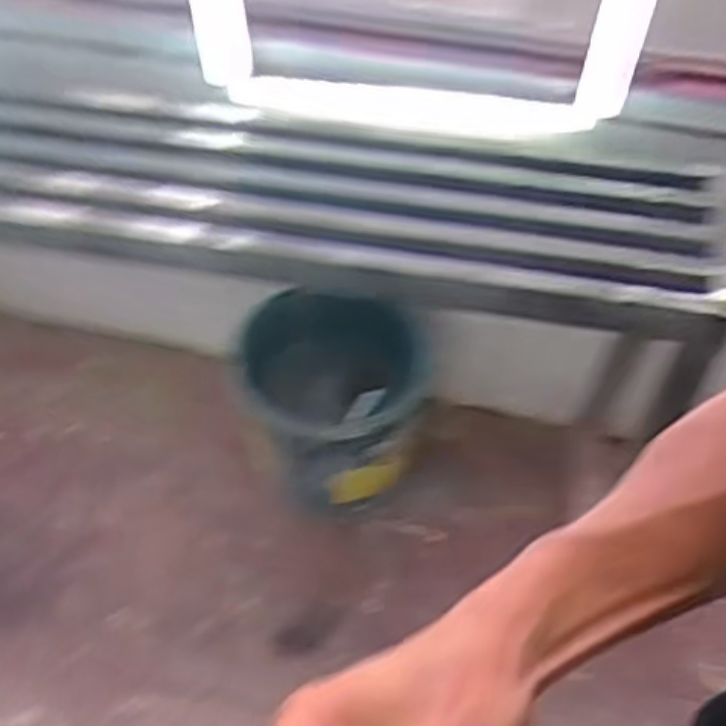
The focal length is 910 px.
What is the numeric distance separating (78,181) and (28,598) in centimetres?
76.9

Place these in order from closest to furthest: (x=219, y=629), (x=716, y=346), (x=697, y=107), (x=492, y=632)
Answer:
(x=492, y=632) → (x=716, y=346) → (x=697, y=107) → (x=219, y=629)

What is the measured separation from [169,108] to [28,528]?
800mm

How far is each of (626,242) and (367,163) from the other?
343 millimetres

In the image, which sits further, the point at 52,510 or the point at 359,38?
the point at 52,510

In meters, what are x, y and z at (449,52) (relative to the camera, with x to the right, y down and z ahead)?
(0.114, -0.410, 1.306)

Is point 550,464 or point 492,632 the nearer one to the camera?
point 492,632

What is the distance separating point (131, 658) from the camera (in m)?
1.507

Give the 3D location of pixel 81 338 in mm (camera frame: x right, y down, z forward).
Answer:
(-598, -47, 1937)

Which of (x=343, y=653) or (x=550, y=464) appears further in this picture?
(x=550, y=464)

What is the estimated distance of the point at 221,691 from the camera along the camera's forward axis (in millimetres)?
1417

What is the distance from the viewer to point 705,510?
39.1cm

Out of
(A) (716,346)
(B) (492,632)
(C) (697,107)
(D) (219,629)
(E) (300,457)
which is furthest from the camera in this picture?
(D) (219,629)

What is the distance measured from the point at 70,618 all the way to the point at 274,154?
0.877 m

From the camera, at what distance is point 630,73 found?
1152mm

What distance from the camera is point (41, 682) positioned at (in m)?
1.459

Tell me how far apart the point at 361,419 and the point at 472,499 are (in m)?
0.293

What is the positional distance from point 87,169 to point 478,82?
530 millimetres

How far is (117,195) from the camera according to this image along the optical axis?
1173mm

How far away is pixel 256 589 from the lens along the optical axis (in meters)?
1.577

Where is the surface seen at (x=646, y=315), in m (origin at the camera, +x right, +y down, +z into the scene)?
(0.312, -0.048, 1.038)

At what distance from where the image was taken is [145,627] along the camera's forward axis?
5.071ft

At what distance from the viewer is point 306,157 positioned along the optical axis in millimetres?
1230
